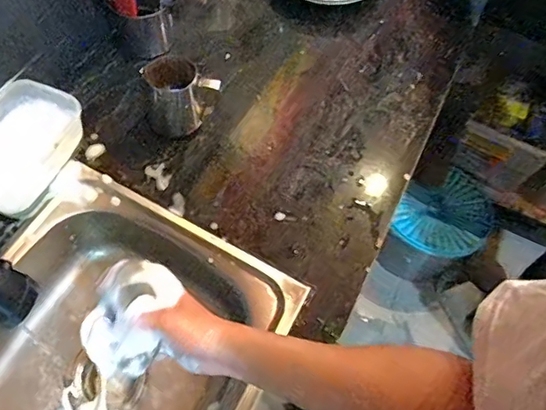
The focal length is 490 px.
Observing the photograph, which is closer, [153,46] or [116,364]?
[116,364]

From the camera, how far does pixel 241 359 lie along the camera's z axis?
0.48 meters

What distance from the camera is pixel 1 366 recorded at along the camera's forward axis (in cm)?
69.9

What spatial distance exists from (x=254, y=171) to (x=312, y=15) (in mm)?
445

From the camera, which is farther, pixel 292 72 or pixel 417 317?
pixel 417 317

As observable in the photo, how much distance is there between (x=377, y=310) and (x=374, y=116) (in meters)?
0.95

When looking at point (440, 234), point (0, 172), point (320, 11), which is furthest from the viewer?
point (440, 234)

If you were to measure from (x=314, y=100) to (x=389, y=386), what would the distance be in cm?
49.7

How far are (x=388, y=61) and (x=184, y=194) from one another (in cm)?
44.6

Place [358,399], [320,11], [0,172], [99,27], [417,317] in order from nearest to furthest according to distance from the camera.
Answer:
1. [358,399]
2. [0,172]
3. [99,27]
4. [320,11]
5. [417,317]

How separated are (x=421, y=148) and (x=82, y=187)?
20.81 inches

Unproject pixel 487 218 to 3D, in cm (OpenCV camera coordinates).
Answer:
(64.0, 3.0, 162.4)

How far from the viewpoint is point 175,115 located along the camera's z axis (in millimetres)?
775

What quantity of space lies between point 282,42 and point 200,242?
0.47 meters

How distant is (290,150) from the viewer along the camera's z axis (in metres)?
0.80

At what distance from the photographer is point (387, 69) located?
902mm

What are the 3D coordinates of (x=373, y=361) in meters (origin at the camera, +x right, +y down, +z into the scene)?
(0.086, 0.136, 0.478)

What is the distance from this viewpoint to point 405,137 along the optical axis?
807 millimetres

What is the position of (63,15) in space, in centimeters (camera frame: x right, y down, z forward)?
(-35.3, -32.0, 75.7)

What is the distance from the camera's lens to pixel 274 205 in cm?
73.7

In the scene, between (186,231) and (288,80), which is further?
(288,80)

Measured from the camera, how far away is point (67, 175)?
2.346ft

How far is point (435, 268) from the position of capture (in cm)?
164.5
